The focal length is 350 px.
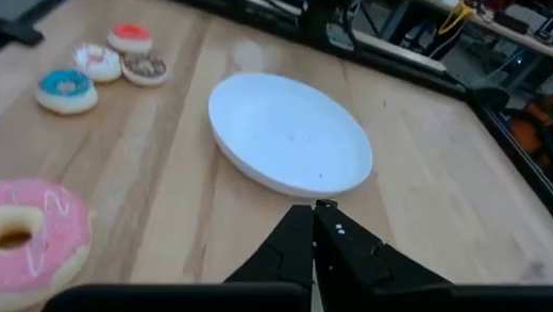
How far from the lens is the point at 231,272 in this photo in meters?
0.254

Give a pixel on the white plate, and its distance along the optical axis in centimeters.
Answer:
[291, 134], 38.7 centimeters

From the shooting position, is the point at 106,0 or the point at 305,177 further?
the point at 106,0

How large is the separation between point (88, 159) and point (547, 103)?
114.14 inches

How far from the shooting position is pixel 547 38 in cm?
233.7

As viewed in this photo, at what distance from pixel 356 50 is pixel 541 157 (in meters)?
2.377

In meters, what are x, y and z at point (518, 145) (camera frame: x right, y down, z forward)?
(0.411, -0.018, 0.578)

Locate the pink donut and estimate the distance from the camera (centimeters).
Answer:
(5, 243), 20.7 centimeters

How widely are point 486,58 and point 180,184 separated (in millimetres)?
4261

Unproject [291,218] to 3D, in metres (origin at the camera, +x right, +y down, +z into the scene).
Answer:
(0.004, 0.016, 0.090)

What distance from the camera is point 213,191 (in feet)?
0.987

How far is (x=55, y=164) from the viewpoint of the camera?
0.869 feet

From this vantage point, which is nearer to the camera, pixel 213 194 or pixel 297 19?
pixel 213 194

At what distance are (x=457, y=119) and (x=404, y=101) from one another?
0.373ft

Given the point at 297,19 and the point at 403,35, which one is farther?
the point at 403,35

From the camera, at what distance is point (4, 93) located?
296 mm

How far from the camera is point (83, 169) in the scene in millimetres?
270

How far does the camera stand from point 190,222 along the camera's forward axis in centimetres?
27.1

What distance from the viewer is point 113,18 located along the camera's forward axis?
0.444 m
